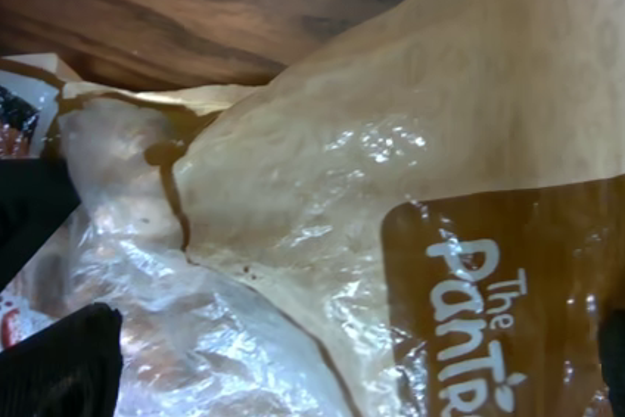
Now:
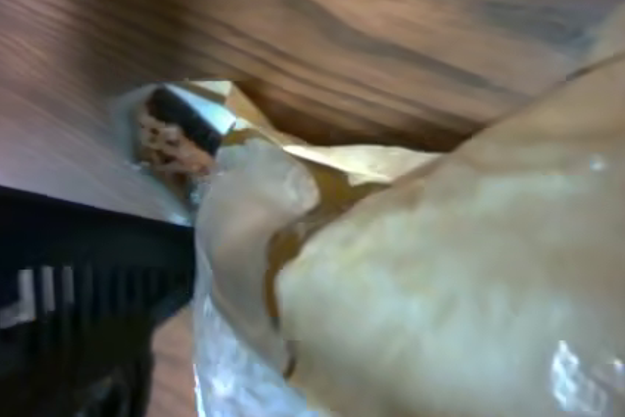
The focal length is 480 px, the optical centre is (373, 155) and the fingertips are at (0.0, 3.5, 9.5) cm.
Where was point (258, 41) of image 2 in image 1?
[102, 44]
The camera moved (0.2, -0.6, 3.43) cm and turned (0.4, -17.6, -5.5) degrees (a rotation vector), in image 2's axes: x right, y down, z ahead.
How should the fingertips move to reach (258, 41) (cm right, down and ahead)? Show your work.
Match in image 1: (102, 44)
Lens distortion: small, but there's too little parallax to triangulate reliably
Depth by eye ~ 13.1 cm
Right of the camera = (x - centre x) * depth / focal length = (258 - 373) * 13.1 / 480 = -3.1 cm
Down from the camera = (y - centre y) * depth / focal length = (41 - 155) * 13.1 / 480 = -3.1 cm
From the fingertips = (right, down, depth) - fingertips = (-3.1, -3.1, 13.1) - (0.0, 3.5, 9.5) = (-3.1, -6.6, 3.6) cm
Would closing now pinch that exact spot? no
